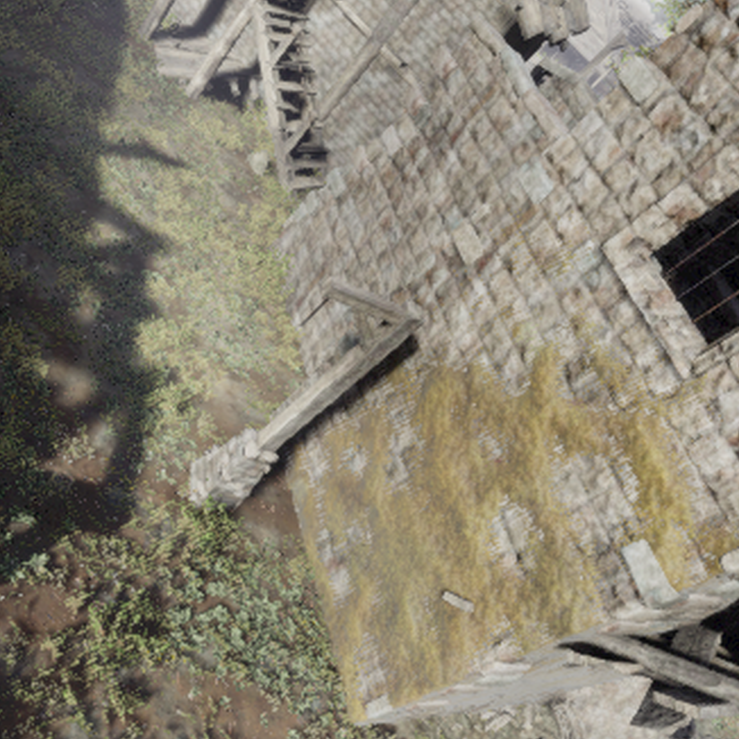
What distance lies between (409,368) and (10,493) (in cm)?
651

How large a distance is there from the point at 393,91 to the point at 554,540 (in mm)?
15265

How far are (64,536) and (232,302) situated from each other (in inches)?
281

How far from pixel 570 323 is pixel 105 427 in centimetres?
764

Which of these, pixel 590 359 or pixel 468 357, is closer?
pixel 590 359

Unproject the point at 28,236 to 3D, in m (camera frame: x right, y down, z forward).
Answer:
(-6.74, -2.62, 13.52)

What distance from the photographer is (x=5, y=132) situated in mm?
14739

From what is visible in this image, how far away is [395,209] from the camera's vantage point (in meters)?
15.0

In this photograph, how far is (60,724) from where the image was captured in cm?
875

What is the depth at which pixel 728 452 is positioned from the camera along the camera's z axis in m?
8.29

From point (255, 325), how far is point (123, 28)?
11330 mm

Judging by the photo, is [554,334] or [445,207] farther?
[445,207]

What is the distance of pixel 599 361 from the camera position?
377 inches

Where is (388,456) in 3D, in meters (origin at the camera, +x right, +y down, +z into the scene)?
(0.24, 1.42, 11.84)

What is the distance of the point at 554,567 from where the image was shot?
9386mm

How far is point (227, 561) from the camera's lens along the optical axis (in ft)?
38.6

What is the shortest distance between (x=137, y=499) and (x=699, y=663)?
27.1 feet

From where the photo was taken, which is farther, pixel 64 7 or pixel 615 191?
pixel 64 7

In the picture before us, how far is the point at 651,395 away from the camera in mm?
9015

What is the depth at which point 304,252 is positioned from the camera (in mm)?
17027

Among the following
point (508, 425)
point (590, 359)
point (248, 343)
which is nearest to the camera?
point (590, 359)

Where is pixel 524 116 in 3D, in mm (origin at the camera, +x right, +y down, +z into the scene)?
(2538, -4294, 13058)

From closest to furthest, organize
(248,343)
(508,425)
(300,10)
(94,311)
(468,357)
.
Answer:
(508,425) → (468,357) → (94,311) → (248,343) → (300,10)
